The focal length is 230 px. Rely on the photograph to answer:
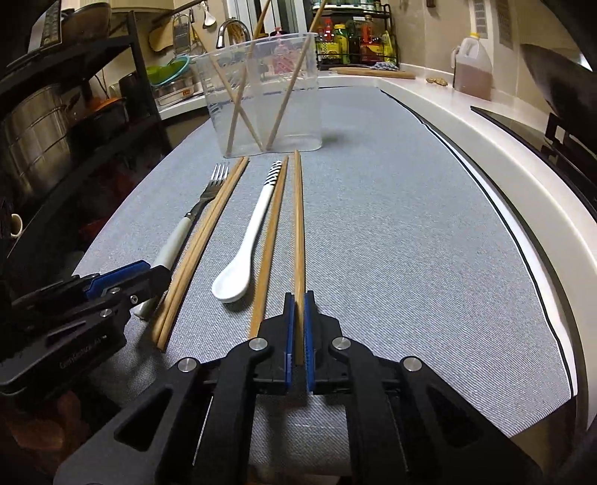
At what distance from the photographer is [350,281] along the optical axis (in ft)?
0.450

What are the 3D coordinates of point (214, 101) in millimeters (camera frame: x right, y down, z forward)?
(-108, -186, 241)

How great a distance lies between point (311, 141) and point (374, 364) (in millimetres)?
267

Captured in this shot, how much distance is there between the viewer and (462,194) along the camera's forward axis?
7.15 inches

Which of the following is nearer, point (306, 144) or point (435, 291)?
point (435, 291)

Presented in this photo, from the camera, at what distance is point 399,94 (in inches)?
16.03

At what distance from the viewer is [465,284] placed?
12.1cm

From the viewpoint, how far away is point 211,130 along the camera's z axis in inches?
17.02

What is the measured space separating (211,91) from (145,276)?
0.794 ft

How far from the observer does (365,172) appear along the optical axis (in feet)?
0.728

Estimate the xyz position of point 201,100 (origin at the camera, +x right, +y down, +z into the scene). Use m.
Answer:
(-0.344, -0.511, 0.641)

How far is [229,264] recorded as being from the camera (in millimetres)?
158

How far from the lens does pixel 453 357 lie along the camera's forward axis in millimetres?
91

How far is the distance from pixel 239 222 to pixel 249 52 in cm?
19.9

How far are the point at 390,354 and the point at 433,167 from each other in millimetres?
214

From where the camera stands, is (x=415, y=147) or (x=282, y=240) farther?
(x=415, y=147)

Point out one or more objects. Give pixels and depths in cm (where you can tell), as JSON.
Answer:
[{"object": "clear plastic holder", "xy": [269, 111]}, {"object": "white-handled fork", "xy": [175, 238], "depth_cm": 17.4}]

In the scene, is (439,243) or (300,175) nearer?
(439,243)
